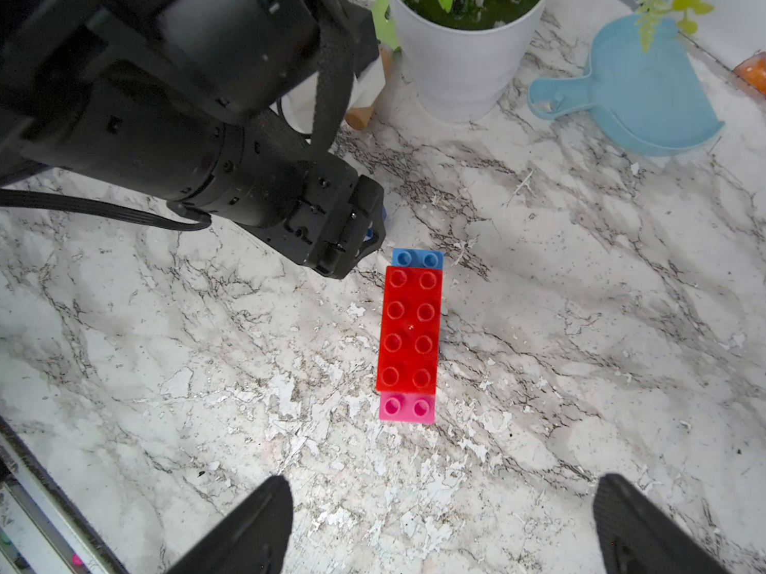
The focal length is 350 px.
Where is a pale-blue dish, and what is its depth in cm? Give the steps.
Position in the image: (633, 97)
Edges: (592, 44), (646, 156)
Size in the image = sqrt((646 - 592)^2 + (156 - 44)^2) = 124 px
Physical size: about 11.8 cm
Depth = focal length * physical size / size in the image = 350 * 11.8 / 124 = 33.3 cm
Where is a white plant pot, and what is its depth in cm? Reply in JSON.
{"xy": [459, 54], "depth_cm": 25.2}
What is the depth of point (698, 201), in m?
0.343
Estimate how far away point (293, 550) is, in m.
0.287
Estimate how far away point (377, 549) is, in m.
0.287
